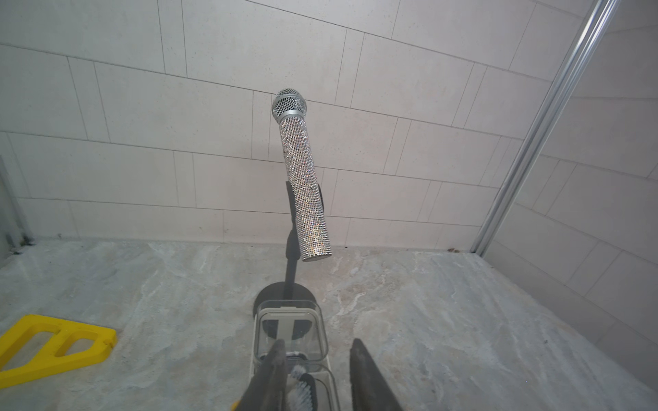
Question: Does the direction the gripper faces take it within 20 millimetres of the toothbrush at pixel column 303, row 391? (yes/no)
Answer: No

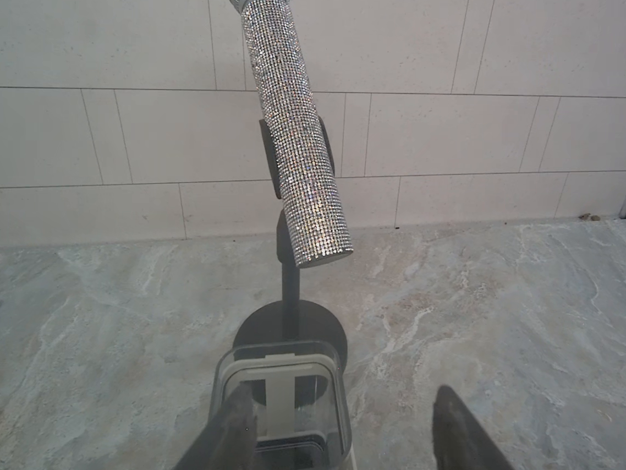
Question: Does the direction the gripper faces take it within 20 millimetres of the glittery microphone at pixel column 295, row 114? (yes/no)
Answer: No

